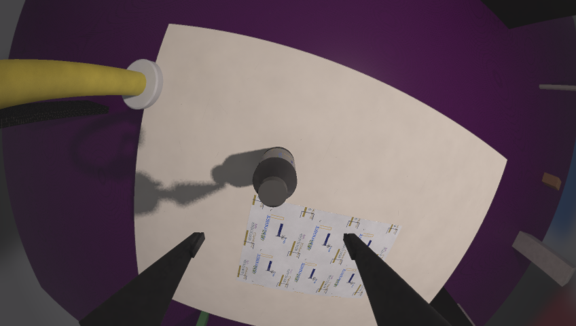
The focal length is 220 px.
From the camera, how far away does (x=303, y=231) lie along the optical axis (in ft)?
1.246

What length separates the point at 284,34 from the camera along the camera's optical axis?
1.094 metres

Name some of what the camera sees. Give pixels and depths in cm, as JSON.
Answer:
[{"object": "bottle", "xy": [275, 176], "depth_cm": 22.7}]

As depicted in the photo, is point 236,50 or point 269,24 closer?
point 236,50

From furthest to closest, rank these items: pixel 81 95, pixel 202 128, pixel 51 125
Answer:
pixel 51 125 > pixel 202 128 > pixel 81 95

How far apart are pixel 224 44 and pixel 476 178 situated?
0.581 metres

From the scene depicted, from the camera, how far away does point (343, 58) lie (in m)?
1.127

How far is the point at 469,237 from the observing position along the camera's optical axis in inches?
15.70

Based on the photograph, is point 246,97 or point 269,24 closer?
point 246,97

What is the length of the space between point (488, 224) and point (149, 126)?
8.416ft

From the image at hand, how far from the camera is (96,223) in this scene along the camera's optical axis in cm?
139.4

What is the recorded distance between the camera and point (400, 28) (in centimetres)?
106.8

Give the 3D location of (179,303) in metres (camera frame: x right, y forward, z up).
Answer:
(-1.034, 1.585, -1.338)

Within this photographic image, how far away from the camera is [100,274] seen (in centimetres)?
156.1

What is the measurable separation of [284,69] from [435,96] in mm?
1343

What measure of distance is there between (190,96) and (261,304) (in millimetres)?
463

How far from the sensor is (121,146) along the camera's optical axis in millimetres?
1234

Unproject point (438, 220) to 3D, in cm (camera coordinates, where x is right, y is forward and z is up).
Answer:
(32.8, 38.2, -12.5)
